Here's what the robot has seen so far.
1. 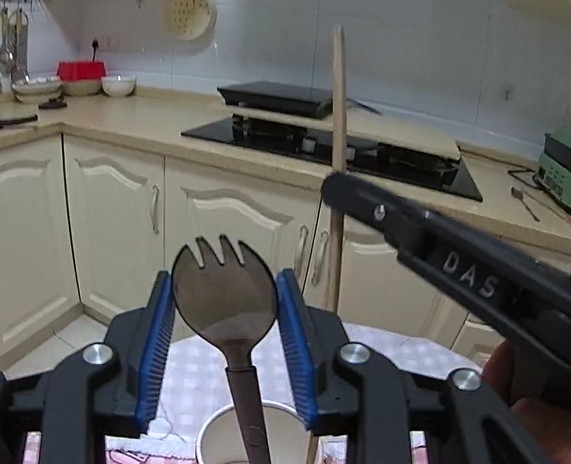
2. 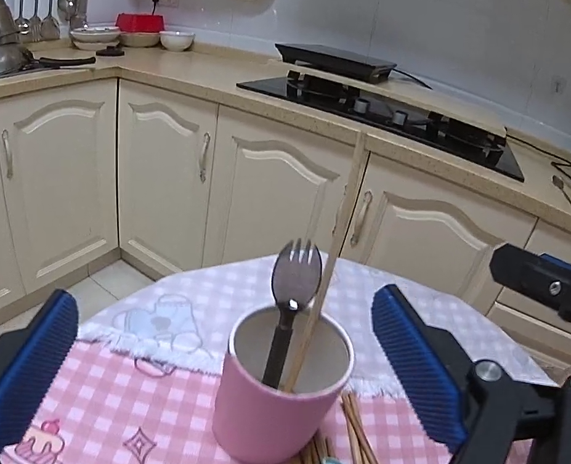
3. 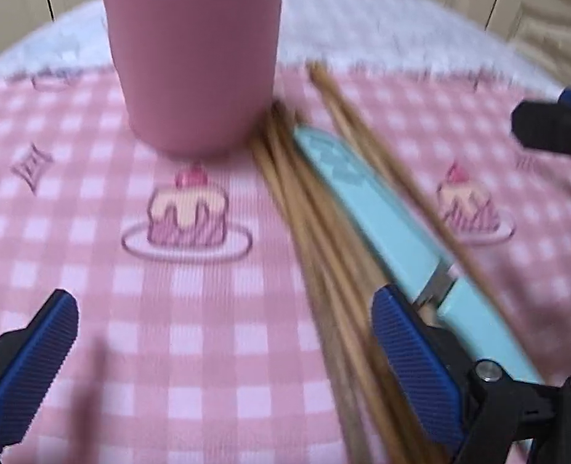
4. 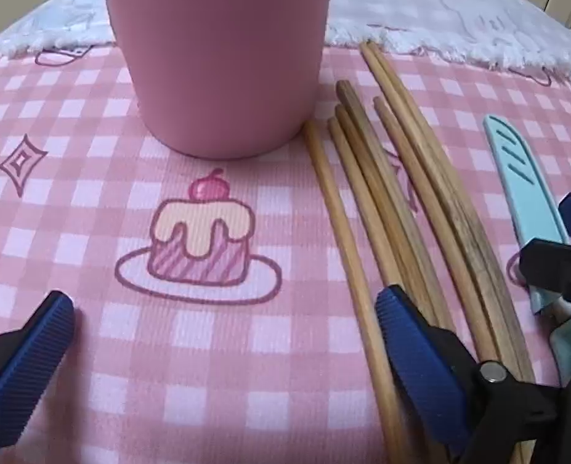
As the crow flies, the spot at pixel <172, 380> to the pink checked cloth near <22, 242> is 0.078 m.
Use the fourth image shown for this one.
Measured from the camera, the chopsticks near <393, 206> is 0.139 m away.
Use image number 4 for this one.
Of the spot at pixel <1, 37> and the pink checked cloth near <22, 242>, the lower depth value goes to the pink checked cloth near <22, 242>.
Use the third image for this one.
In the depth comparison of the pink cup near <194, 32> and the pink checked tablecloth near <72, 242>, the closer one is the pink cup.
